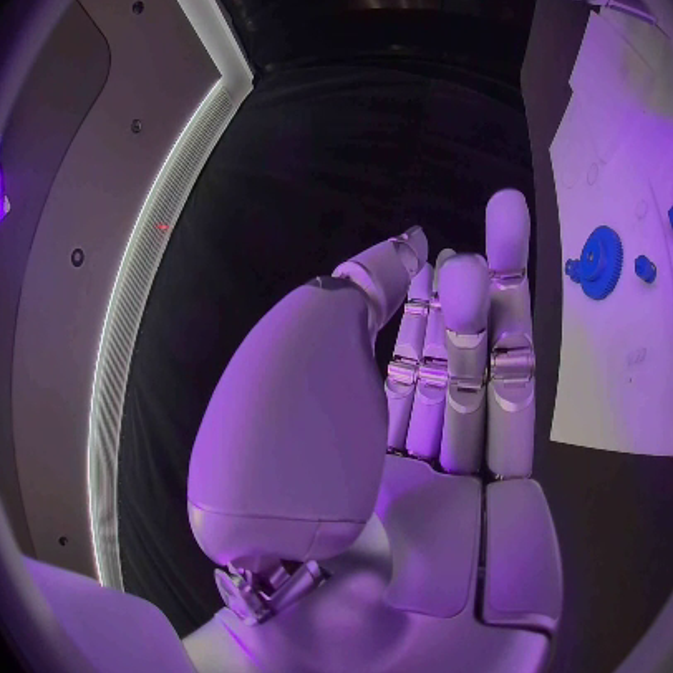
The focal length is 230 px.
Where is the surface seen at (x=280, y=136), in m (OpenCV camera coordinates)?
(-0.283, -0.753, 0.891)

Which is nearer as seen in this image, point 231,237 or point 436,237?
point 436,237

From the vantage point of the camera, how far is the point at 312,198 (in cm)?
75.9

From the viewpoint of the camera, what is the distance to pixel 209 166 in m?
1.075

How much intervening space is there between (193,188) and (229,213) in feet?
1.630

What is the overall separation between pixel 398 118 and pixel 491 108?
0.416 metres

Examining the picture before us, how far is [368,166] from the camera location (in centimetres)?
70.0

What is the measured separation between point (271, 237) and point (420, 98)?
30.81 inches

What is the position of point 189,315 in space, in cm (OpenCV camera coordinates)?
(-66.5, -6.7, 90.1)

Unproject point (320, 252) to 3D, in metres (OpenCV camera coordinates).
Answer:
(-0.054, -0.217, 0.708)

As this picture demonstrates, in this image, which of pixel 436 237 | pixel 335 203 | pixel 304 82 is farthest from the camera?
pixel 304 82

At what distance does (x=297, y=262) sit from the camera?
73.6cm

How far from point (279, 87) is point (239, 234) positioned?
2.825 ft

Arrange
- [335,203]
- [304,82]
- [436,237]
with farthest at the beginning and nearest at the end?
[304,82] > [335,203] > [436,237]

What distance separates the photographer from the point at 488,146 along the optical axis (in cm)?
56.5

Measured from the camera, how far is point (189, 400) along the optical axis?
0.833m

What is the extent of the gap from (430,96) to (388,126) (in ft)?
0.814

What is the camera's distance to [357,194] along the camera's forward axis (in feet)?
2.282

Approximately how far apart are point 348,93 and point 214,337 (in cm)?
105.1

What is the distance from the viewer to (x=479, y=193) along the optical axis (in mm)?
553

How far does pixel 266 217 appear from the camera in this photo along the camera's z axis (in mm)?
824

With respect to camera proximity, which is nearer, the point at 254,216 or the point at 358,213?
the point at 358,213

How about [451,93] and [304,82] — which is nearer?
[451,93]
